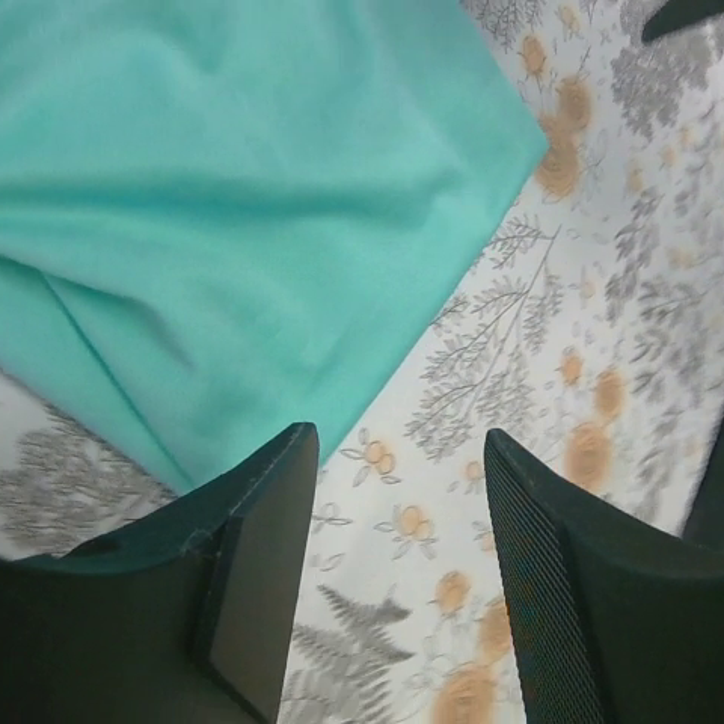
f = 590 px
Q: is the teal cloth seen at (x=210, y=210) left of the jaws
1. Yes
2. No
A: 1. Yes
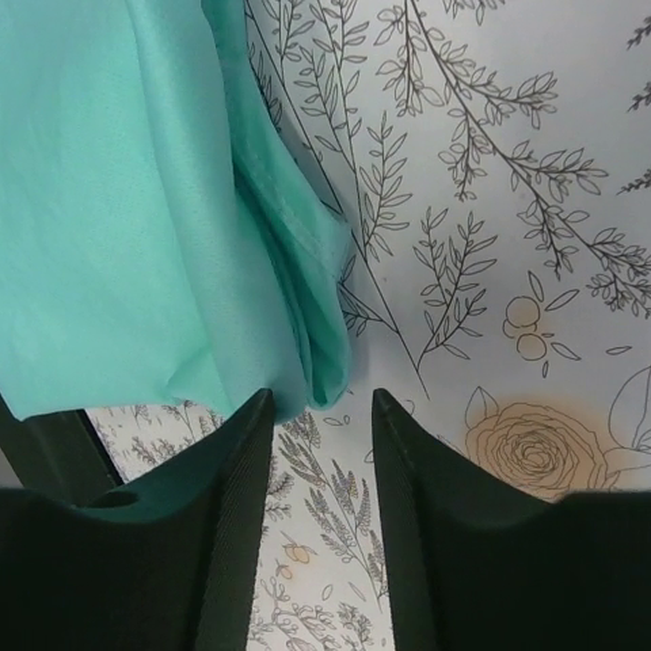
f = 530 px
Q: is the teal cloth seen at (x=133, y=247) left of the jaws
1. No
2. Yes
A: 2. Yes
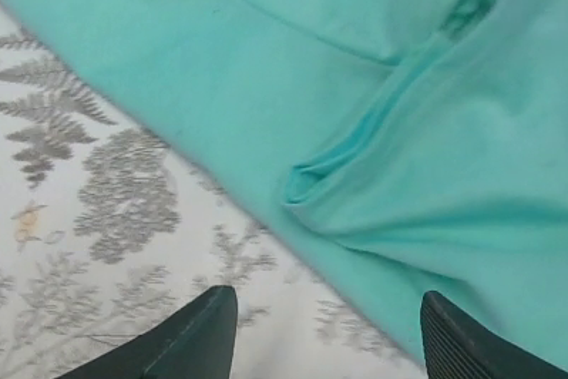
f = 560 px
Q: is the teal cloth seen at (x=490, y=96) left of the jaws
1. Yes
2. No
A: 2. No
